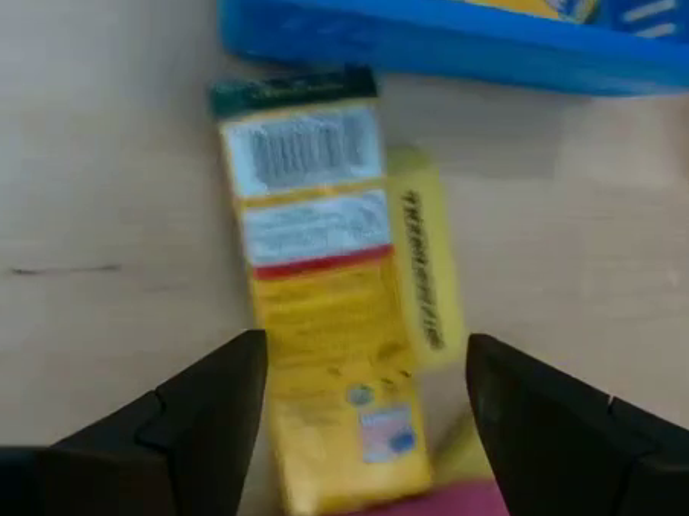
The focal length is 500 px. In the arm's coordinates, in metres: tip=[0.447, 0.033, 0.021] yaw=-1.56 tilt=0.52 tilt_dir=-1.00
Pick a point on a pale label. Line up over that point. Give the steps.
Pale label: at (317, 227)
Going straight down, the gripper lands at: (349, 346)
Offset right in the image: about -0.008 m
Offset up in the image: about 0.027 m
Image right, in the arm's axes = (cos(yaw), sin(yaw)) = (cos(-1.56), sin(-1.56)) = (0.011, -1.000)
Image up, in the arm's axes = (-sin(yaw), cos(yaw)) = (1.000, 0.011)
Move = offset right * image right + offset up * image up = -0.008 * (0.011, -1.000) + 0.027 * (1.000, 0.011) = (0.027, 0.008) m
Goal = tip + move = (0.447, 0.033) + (0.027, 0.008) = (0.474, 0.041) m
Distance to move = sqrt(0.027^2 + 0.008^2) = 0.028 m
Lined up to begin with (within 0.02 m)? 0.028 >= 0.02, so no
